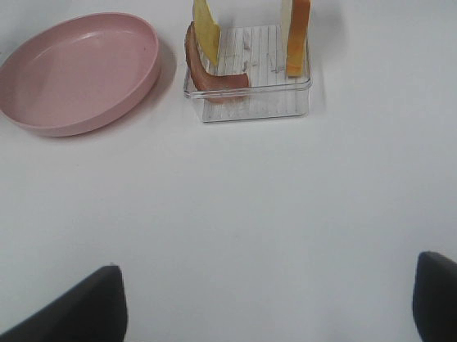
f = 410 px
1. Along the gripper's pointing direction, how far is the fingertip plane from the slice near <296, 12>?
Approx. 34.8 centimeters.
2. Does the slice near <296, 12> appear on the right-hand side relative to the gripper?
Yes.
